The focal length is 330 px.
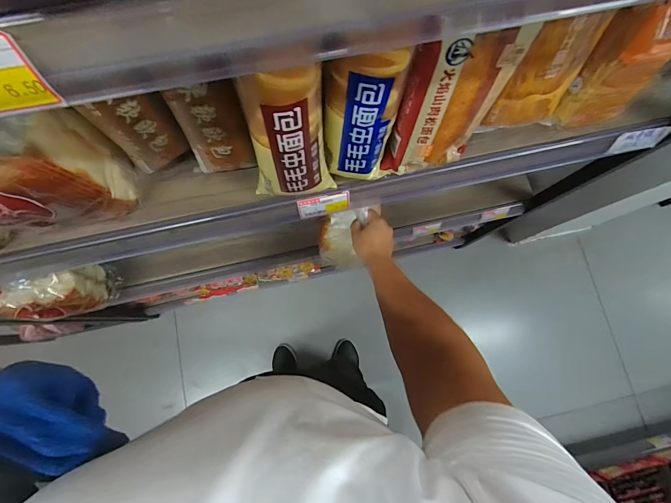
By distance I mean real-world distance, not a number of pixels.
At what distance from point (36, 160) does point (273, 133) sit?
210mm

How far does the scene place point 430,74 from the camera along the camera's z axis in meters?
0.308

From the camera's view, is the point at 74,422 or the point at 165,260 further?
the point at 165,260

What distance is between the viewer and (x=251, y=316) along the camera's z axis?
4.171ft

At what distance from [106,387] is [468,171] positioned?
1.407 m

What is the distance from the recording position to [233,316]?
1.255 metres

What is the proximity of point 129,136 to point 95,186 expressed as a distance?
0.065 m

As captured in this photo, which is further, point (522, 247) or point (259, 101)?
point (522, 247)

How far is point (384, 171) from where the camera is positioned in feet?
1.477

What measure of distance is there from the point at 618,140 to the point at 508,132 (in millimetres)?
167

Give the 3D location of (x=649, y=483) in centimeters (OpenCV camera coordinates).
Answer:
(100.3, 73.9, 105.9)

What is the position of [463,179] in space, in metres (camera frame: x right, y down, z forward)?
(0.196, -0.111, 0.509)

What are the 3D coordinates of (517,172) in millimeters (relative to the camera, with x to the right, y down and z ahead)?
(281, -122, 512)

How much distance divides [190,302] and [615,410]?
1.528m

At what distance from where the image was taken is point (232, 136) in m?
0.379

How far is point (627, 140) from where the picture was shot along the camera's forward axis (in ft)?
1.602

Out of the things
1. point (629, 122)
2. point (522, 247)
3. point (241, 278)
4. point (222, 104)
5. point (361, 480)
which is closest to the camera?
point (361, 480)

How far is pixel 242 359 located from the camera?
126.0cm

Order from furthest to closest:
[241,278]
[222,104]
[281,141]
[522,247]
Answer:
1. [522,247]
2. [241,278]
3. [222,104]
4. [281,141]

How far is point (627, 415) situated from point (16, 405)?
162.7 centimetres

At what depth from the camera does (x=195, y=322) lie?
121.9cm

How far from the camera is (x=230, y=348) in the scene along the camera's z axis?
4.116 ft

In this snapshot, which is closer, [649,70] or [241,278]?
[649,70]
